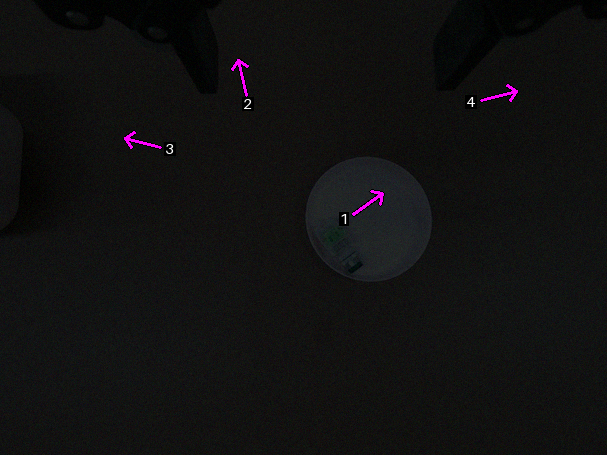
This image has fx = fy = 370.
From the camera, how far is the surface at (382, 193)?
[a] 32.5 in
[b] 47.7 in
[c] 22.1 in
[c]
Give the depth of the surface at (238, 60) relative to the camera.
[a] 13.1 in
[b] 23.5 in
[b]
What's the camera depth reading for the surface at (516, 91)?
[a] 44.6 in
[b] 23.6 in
[b]
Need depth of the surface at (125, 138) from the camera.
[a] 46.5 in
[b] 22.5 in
[b]
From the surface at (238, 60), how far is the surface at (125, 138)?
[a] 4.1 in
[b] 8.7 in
[b]
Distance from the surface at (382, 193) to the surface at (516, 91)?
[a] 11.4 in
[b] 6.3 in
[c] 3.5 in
[a]
